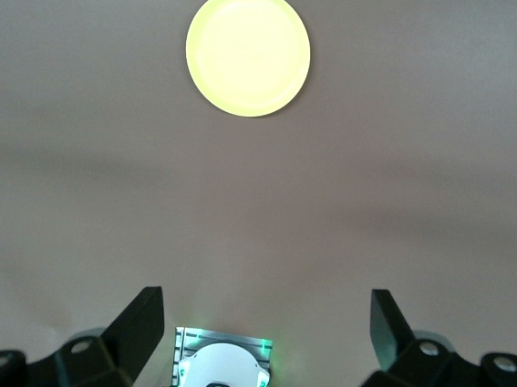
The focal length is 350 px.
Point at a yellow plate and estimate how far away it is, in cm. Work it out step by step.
Location: (248, 45)
Edges: (186, 51), (309, 51)
Size in pixels = 309 − 186 = 123 px
Physical size ≈ 18.5 cm
Distance = focal length × physical size / size in pixels = 350 × 18.5 / 123 = 52.6 cm
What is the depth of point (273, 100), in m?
0.556
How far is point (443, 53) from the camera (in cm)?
54.0
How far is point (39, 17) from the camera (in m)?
0.528
